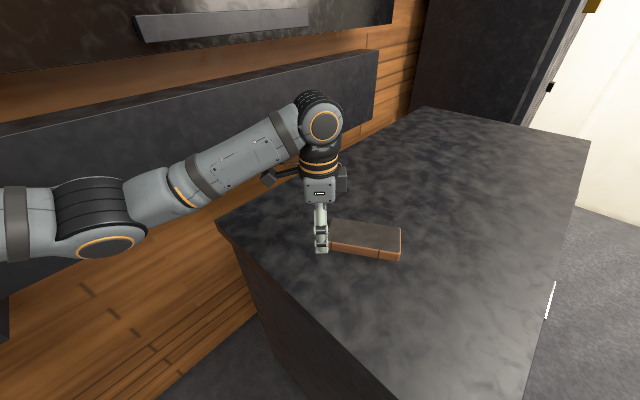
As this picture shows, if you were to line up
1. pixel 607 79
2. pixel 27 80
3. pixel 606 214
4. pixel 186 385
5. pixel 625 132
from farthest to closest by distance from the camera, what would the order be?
pixel 606 214 → pixel 625 132 → pixel 607 79 → pixel 186 385 → pixel 27 80

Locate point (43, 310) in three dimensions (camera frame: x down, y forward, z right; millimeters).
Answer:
(296, 658, -742)

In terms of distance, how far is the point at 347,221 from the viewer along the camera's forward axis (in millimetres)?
568

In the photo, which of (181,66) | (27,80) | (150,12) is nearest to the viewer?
(150,12)

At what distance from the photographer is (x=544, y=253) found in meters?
0.517

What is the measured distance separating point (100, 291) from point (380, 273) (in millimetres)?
835

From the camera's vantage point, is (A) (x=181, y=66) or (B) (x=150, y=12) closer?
(B) (x=150, y=12)

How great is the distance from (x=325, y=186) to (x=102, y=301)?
0.847m

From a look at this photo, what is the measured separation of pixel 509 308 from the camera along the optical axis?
42.7 cm

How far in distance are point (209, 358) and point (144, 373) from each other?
11.48 inches

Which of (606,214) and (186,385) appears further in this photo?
(606,214)

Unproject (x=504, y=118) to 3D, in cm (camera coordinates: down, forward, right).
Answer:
(-39.3, 118.4, 89.0)

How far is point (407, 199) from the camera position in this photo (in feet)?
2.204

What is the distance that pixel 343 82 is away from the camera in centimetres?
88.0

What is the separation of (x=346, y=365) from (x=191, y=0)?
0.768 meters

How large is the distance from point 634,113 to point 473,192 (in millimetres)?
1933

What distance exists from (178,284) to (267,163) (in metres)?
0.839

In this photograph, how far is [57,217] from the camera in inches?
11.18

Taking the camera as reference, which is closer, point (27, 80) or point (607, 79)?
point (27, 80)

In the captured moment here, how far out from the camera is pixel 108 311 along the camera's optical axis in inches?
30.94

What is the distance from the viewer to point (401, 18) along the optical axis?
1.236 metres

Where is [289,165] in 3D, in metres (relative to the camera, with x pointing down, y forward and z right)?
(-0.155, 1.099, -0.137)

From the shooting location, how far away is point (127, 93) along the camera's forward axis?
59.6 centimetres
